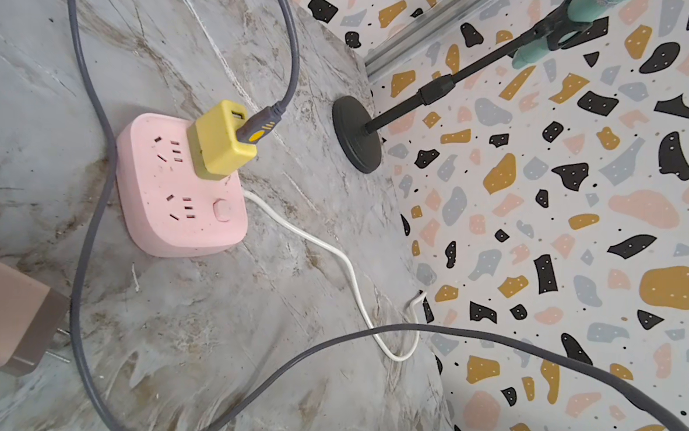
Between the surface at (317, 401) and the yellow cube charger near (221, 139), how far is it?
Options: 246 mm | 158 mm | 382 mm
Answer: 246 mm
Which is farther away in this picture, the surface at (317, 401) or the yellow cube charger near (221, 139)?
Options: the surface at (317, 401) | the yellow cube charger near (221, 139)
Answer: the surface at (317, 401)
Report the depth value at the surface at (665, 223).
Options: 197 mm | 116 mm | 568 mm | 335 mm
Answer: 568 mm
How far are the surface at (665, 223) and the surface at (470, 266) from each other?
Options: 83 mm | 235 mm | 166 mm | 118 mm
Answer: 235 mm
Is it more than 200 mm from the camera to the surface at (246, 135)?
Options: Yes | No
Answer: Yes
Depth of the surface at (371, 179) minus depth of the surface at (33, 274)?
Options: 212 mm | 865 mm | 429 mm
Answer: 429 mm
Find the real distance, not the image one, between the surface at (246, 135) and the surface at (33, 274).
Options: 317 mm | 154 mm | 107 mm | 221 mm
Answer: 154 mm
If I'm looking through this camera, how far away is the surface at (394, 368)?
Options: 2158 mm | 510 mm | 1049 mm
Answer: 510 mm
